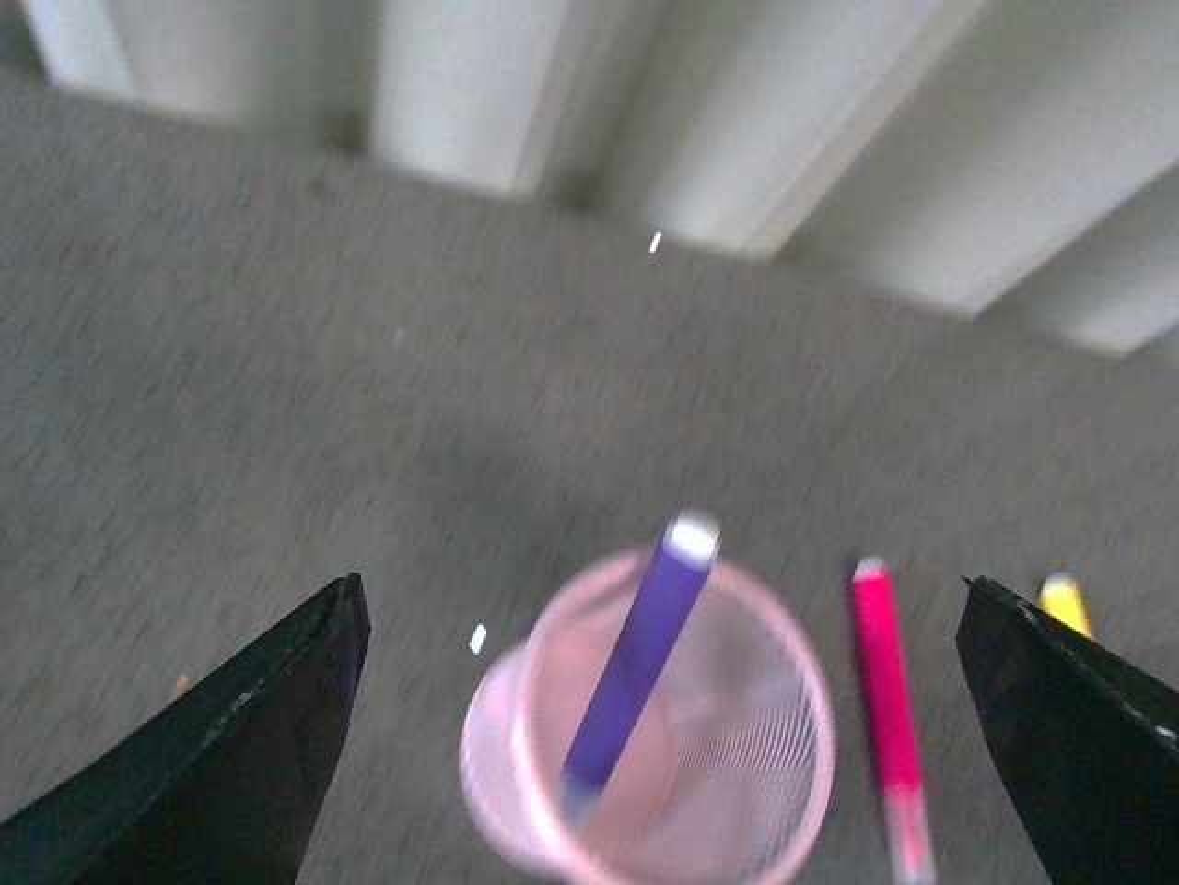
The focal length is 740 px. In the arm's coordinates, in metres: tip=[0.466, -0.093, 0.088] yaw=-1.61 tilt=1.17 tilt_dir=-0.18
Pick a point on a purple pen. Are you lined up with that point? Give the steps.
Purple pen: pixel (686, 554)
Spot straight below the gripper: (505, 751)
Gap right in the picture ≈ 0.035 m
Gap up in the picture ≈ 0.043 m
Picture right, in the arm's axes = (cos(yaw), sin(yaw)) = (cos(-1.61), sin(-1.61)) = (-0.039, -0.999)
Picture up, in the arm's axes = (-sin(yaw), cos(yaw)) = (0.999, -0.039)
Move = gap right × picture right + gap up × picture up = 0.035 × (-0.039, -0.999) + 0.043 × (0.999, -0.039) = (0.042, -0.037) m
Goal = tip + move = (0.466, -0.093) + (0.042, -0.037) = (0.508, -0.130) m
Length of the move = √(0.042² + (-0.037)²) = 0.056 m
Lined up (within 0.02 m)? 0.056 ≥ 0.02, so no
